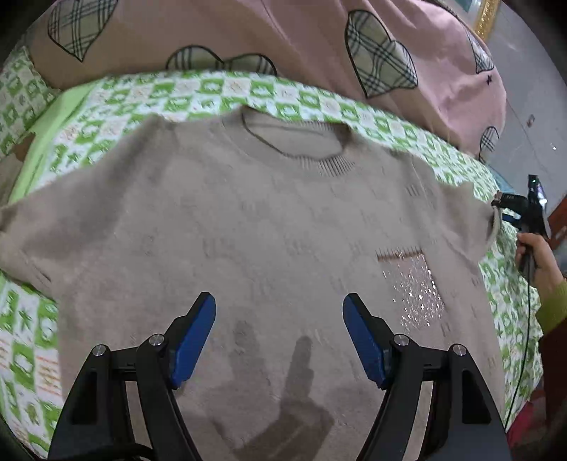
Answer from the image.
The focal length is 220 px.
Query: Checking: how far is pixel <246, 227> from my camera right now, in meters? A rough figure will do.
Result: 0.20 m
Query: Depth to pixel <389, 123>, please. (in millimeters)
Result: 408 mm
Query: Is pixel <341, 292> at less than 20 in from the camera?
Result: yes
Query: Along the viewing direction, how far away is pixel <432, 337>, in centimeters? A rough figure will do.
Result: 19 cm
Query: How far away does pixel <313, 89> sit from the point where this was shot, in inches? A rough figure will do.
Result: 14 in
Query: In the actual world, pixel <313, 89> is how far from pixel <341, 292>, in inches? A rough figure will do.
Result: 15 in
